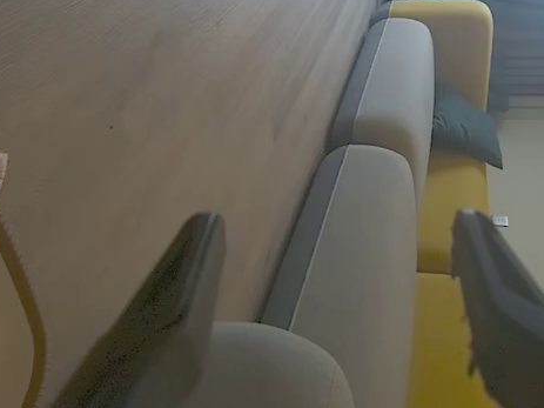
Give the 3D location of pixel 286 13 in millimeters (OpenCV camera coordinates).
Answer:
(36, -528, 1559)

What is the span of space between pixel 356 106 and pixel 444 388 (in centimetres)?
102.7

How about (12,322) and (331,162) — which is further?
(331,162)

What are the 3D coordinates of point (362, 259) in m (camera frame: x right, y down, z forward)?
(0.236, 0.144, 1.508)

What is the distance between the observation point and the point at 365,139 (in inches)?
79.01

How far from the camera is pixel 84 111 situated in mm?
781

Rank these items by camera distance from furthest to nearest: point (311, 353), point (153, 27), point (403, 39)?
point (403, 39)
point (153, 27)
point (311, 353)

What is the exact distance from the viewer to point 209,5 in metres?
1.111

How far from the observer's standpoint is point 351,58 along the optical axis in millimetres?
2483

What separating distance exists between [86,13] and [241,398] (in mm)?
533

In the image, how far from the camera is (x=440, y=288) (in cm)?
210.4

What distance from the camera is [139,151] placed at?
917 millimetres

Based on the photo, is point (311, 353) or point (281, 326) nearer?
point (311, 353)

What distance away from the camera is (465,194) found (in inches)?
98.53

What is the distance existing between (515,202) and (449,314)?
119.7cm

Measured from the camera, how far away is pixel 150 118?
943 millimetres

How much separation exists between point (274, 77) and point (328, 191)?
16.82 inches

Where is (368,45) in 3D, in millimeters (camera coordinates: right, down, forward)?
(438, -735, 2570)

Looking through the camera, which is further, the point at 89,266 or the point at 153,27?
the point at 153,27

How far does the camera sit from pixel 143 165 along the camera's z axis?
93.4 centimetres

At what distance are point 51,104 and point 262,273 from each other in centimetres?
87.6

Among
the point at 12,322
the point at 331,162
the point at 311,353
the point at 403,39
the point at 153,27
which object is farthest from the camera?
the point at 403,39

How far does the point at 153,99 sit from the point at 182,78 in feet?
0.355
